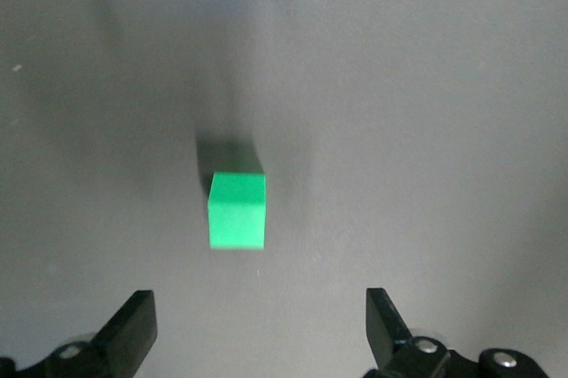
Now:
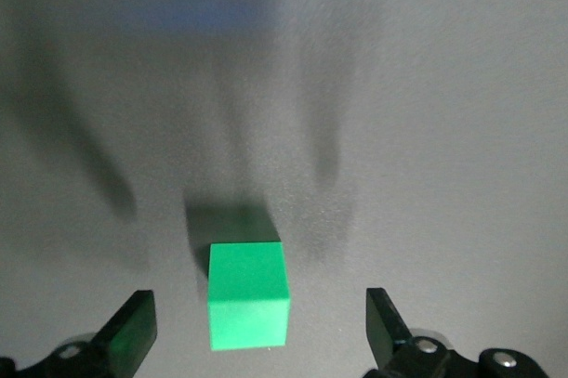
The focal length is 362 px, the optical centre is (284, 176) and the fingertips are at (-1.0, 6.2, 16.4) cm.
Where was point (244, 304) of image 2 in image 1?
[234, 206]
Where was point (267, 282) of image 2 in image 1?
[252, 195]
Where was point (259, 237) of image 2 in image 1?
[249, 169]
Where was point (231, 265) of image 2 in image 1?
[228, 188]
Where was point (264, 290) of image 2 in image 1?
[249, 199]
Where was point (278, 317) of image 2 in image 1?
[258, 220]
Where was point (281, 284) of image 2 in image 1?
[261, 197]
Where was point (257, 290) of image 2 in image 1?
[244, 198]
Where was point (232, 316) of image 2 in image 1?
[226, 216]
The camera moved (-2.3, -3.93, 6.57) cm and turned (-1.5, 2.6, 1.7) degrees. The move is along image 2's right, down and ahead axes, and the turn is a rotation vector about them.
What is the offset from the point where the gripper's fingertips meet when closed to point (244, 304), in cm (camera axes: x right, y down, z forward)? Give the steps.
Match in image 1: (234, 206)
Lens distortion: small
Corrected for the turn = (234, 206) rotated by (1.5, -2.6, -1.7) degrees = (218, 198)
Shift in y = 198 − 304 = -106 px
Pixels from centre = 198 − 176 = 22 px
Depth = (focal length × move down − pixels from centre × move ahead) ÷ shift = (362 × (-3.93) − 22 × 6.57) ÷ (-106) = (-1422.66 − 144.54) ÷ (-106) = -1567.2 ÷ (-106) = 14.8 cm
Right of the camera = (x − centre x) × depth ÷ focal length = (244 − 284) × 14.8 ÷ 362 = -1.6 cm
Down from the camera = (y − centre y) × depth ÷ focal length = (304 − 176) × 14.8 ÷ 362 = 5.2 cm
From the fingertips = (right, down, depth) − fingertips = (-1.6, 5.2, 14.8) − (-1.0, 6.2, 16.4) = (-0.6, -1.0, -1.6) cm
Between the fingers? maybe
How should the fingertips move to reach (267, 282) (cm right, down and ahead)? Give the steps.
Match in image 1: (252, 195)
Lens distortion: small
Corrected for the turn = (252, 195) rotated by (1.5, -2.6, -1.7) degrees = (236, 187)
Shift in y = 187 − 282 = -95 px
Pixels from centre = 187 − 176 = 11 px
Depth = (focal length × move down − pixels from centre × move ahead) ÷ shift = (362 × (-3.93) − 11 × 6.57) ÷ (-95) = (-1422.66 − 72.27) ÷ (-95) = -1494.93 ÷ (-95) = 15.7 cm
Right of the camera = (x − centre x) × depth ÷ focal length = (267 − 284) × 15.7 ÷ 362 = -0.7 cm
Down from the camera = (y − centre y) × depth ÷ focal length = (282 − 176) × 15.7 ÷ 362 = 4.6 cm
From the fingertips = (right, down, depth) − fingertips = (-0.7, 4.6, 15.7) − (-1.0, 6.2, 16.4) = (0.3, -1.6, -0.7) cm
Between the fingers? maybe
